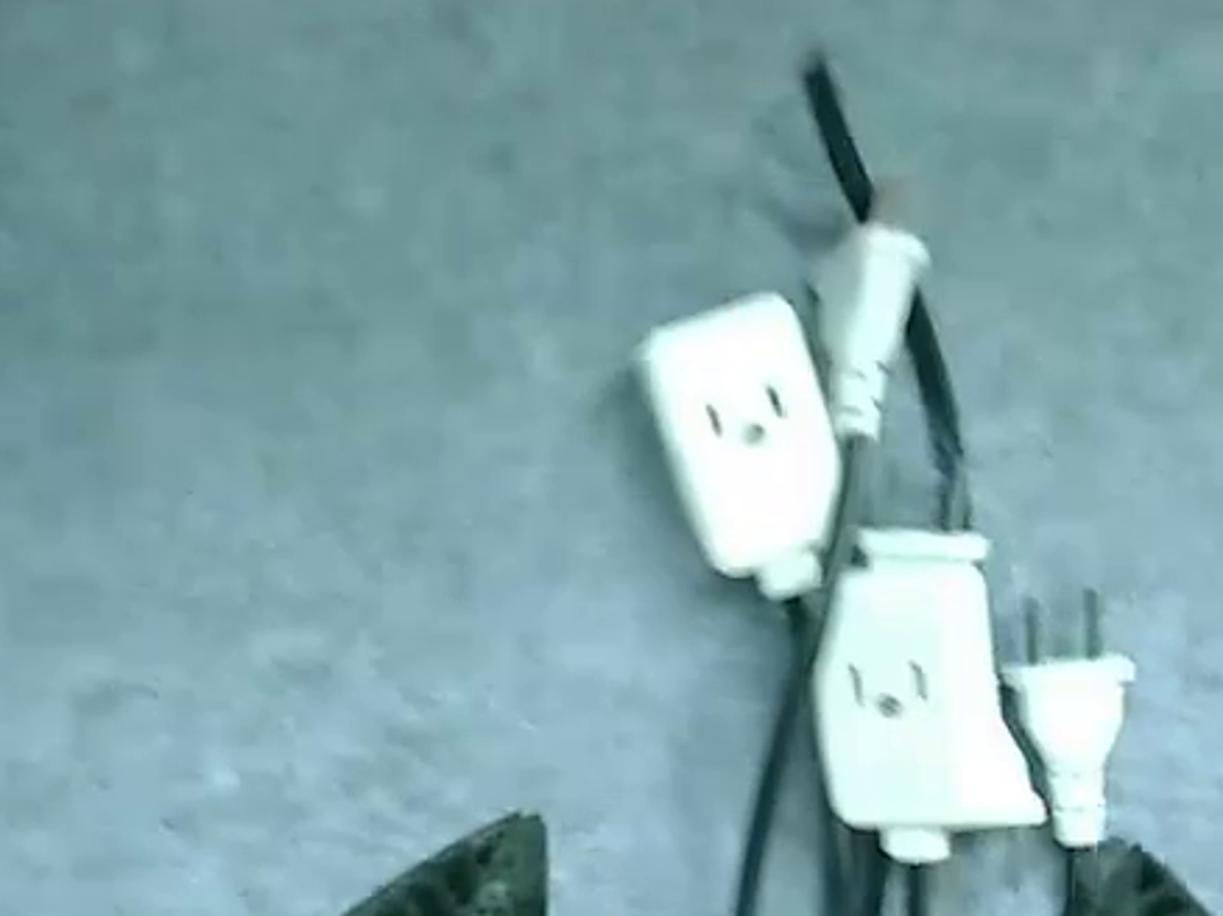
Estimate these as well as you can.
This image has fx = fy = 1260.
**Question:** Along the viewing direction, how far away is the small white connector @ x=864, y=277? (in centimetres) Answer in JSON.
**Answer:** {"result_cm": 23.9}

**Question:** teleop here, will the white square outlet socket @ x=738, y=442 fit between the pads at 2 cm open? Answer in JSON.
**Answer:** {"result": false}

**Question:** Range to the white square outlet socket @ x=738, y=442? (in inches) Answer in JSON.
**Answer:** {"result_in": 9.3}

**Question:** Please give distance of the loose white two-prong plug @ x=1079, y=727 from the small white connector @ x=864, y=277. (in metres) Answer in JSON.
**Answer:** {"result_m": 0.097}

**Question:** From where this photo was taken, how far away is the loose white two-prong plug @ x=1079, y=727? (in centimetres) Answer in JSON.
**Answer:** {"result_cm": 24.7}

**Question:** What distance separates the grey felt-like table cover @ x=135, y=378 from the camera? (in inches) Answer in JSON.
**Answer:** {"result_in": 9.7}

